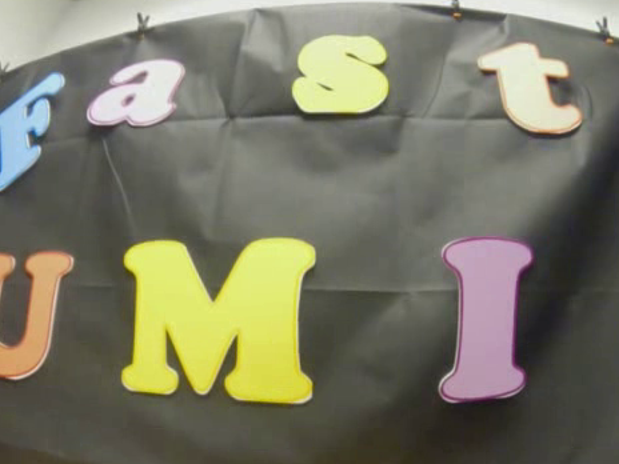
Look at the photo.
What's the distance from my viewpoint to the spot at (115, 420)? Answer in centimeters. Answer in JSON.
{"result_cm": 72.1}
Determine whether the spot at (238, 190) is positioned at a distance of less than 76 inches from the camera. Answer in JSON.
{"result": true}
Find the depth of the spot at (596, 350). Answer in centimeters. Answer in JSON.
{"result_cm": 66.4}
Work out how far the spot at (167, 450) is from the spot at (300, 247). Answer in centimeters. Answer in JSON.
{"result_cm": 49.8}
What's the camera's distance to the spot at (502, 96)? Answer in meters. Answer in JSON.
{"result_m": 0.856}
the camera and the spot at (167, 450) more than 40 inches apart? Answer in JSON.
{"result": false}
